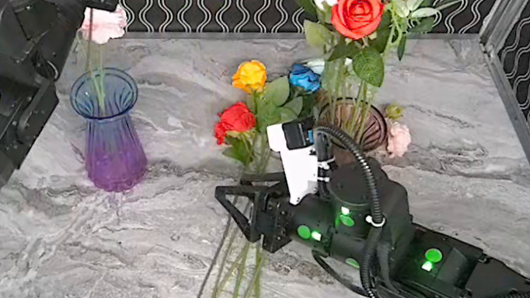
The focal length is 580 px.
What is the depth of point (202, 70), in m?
1.16
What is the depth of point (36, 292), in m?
0.89
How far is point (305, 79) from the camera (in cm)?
104.9
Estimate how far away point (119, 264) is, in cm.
91.5
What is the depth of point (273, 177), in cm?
71.4
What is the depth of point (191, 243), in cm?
93.4
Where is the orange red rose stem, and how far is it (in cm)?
(358, 8), 63.6 cm
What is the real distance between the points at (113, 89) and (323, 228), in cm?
40.3
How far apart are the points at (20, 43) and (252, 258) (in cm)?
58.7
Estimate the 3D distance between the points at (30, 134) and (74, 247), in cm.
48.4
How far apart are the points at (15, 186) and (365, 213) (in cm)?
65.9
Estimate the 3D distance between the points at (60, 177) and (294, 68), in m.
0.47
